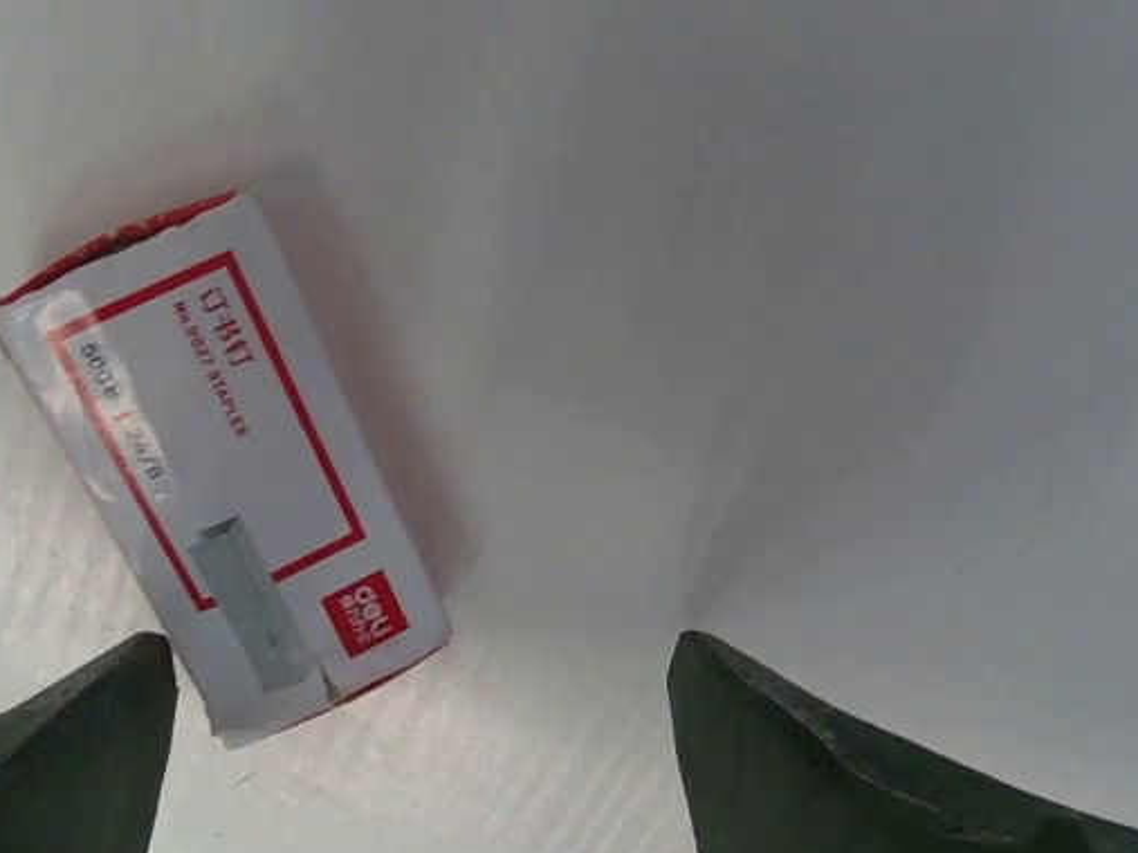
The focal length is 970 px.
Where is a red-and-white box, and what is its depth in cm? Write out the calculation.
Location: (214, 450)
Edge pixels: (108, 236), (345, 697)
Apparent size = sqrt((345 - 108)^2 + (697 - 236)^2) = 518 px
Actual size: about 7.0 cm
Depth = focal length * actual size / apparent size = 970 * 7.0 / 518 = 13.1 cm
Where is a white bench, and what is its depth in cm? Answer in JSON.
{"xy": [932, 270], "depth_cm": 13.7}
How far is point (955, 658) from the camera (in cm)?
15.8
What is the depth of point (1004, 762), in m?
0.17
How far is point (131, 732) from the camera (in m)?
0.13
